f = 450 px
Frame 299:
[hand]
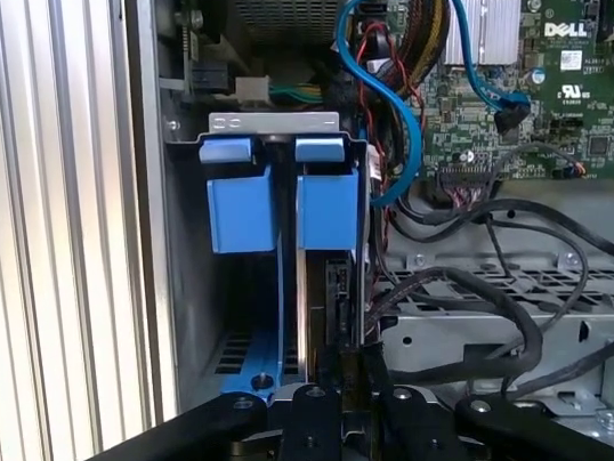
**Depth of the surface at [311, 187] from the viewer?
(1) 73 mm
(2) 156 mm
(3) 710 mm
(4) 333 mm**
2

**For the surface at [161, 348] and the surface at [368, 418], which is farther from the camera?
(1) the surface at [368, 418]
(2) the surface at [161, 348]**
2

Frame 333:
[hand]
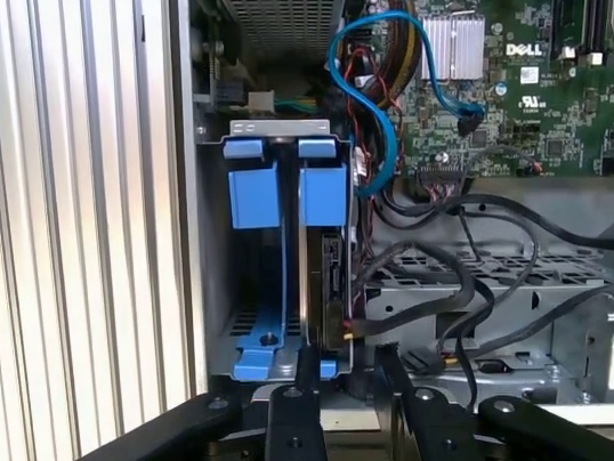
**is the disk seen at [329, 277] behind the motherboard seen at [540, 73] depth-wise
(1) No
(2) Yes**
1

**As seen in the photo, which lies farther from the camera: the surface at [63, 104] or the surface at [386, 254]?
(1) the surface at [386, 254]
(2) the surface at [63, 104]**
2

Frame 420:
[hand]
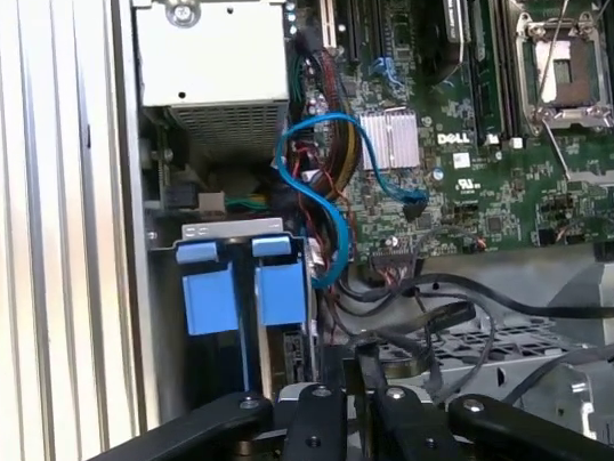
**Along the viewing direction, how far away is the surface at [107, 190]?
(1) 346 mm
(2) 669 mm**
1

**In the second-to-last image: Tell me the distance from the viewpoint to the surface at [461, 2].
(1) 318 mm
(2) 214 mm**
1

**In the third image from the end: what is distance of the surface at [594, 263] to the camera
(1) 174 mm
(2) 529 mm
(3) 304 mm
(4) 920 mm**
3

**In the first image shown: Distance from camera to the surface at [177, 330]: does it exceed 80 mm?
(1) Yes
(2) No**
1

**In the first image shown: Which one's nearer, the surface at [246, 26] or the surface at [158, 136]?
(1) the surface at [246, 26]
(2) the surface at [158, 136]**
2

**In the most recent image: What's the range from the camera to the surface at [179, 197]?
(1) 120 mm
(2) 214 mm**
2

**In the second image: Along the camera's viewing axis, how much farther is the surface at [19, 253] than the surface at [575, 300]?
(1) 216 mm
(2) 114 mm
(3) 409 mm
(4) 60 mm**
2

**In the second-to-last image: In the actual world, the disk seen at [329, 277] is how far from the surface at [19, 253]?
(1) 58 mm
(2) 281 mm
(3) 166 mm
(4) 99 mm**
2

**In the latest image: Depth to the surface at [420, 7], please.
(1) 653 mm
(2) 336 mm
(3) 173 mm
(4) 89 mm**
2

